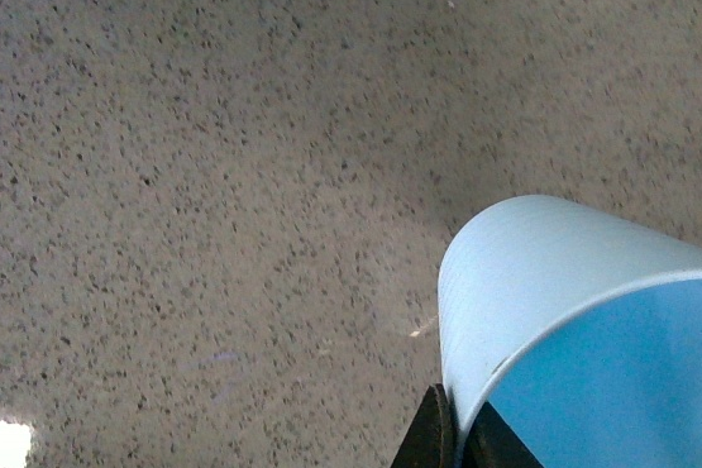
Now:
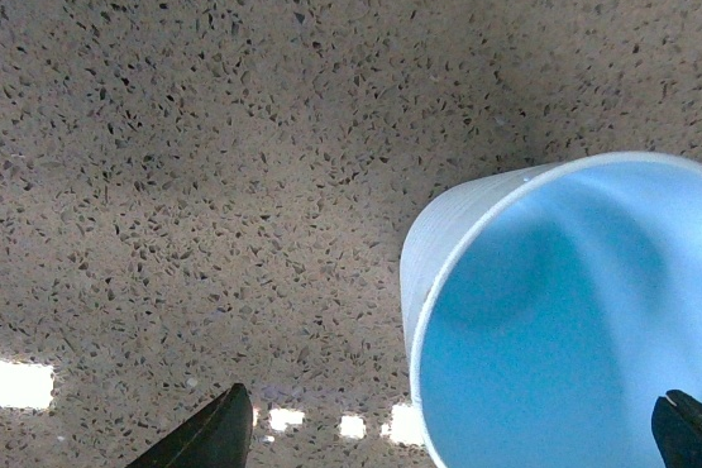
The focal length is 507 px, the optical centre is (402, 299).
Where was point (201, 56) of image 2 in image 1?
[343, 324]
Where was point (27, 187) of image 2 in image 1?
[214, 398]
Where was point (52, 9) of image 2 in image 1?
[258, 293]
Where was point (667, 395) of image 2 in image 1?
on the gripper
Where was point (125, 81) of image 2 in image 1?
[292, 336]
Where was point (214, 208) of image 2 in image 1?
[334, 419]
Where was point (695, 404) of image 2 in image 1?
on the gripper
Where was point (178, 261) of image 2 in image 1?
[303, 453]
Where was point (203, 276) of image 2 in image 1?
[317, 464]
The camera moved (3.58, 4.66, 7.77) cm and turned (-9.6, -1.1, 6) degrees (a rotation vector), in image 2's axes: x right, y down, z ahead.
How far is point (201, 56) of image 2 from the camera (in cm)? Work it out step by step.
Same point in image 1: (343, 324)
Lens distortion: small
Corrected for the turn = (343, 324) rotated by (9.6, 1.1, -6) degrees = (351, 245)
Shift in y = 245 - 56 = 189 px
Pixels from centre = 245 - 299 = -54 px
Depth = (focal length * move down - pixels from centre * move ahead) / shift = (507 * 4.66 - (-54) * 7.77) / 189 = (2362.62 - (-419.58)) / 189 = 2782.2 / 189 = 14.7 cm
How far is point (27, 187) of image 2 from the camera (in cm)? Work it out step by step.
Same point in image 1: (214, 398)
Lens distortion: small
Corrected for the turn = (214, 398) rotated by (9.6, 1.1, -6) degrees = (235, 330)
Shift in x = 235 - 27 = 208 px
Pixels from centre = 235 - 402 = -167 px
Depth = (focal length * move right - pixels from centre * move ahead) / shift = (507 * 3.58 - (-167) * 7.77) / 208 = (1815.06 - (-1297.59)) / 208 = 3112.65 / 208 = 15.0 cm
